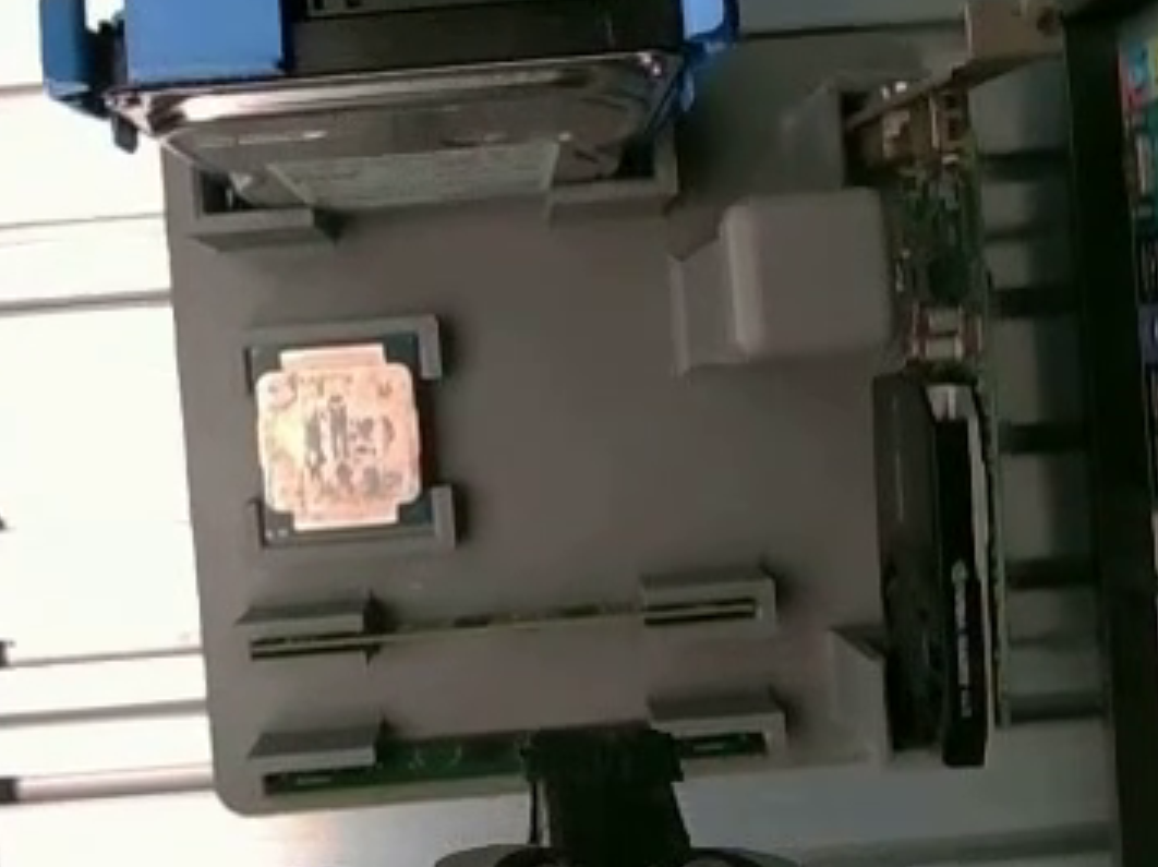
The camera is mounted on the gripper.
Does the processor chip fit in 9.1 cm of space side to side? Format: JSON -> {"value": true}
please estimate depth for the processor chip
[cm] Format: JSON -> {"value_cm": 34.9}
